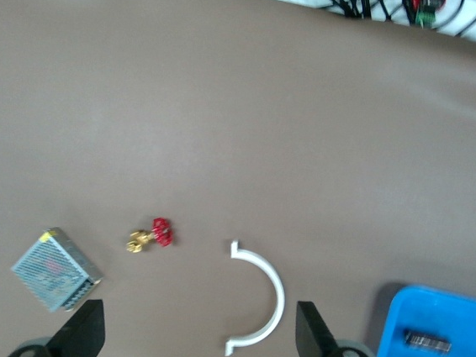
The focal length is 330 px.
Is the gripper going to be short of the red-handled brass valve @ 159,233 even after moving 200 mm in the direction it points? Answer yes or no. -> Yes
The red-handled brass valve @ 159,233 right of the gripper? Answer yes or no. -> No
